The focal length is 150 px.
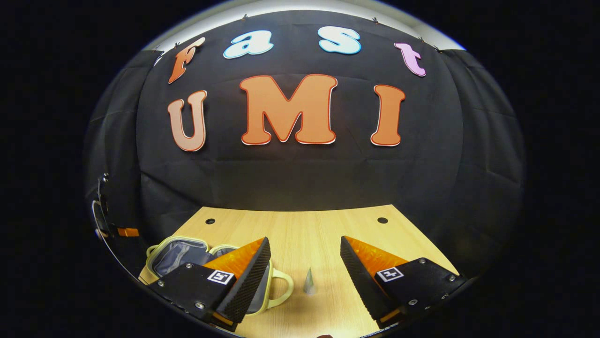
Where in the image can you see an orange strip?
[125, 232]

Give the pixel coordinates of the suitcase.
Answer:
(176, 253)

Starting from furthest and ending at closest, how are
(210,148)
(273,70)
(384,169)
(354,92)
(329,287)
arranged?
(384,169) → (210,148) → (354,92) → (273,70) → (329,287)

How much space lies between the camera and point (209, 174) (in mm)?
584

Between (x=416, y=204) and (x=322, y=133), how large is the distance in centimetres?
70.2

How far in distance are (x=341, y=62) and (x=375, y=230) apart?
0.76m

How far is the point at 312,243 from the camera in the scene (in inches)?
19.62

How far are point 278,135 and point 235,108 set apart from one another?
7.90 inches

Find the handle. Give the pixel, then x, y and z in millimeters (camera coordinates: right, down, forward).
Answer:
(283,281), at (-48, 352, 327)

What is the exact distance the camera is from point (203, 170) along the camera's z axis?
1.875 feet

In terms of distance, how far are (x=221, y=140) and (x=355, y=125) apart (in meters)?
0.51

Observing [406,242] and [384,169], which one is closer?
[406,242]

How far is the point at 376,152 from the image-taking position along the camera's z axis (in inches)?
22.16

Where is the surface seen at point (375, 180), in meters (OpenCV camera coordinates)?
(0.337, 0.032, 0.627)

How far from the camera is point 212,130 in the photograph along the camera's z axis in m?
0.49

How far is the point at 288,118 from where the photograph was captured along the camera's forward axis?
48.8cm

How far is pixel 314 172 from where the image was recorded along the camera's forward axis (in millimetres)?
599

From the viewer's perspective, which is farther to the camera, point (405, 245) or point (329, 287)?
point (405, 245)

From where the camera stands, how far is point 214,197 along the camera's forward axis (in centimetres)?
64.5

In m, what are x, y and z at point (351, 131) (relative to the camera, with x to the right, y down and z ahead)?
(0.190, -0.177, 0.522)

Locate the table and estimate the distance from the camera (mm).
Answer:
(300,225), 608 mm
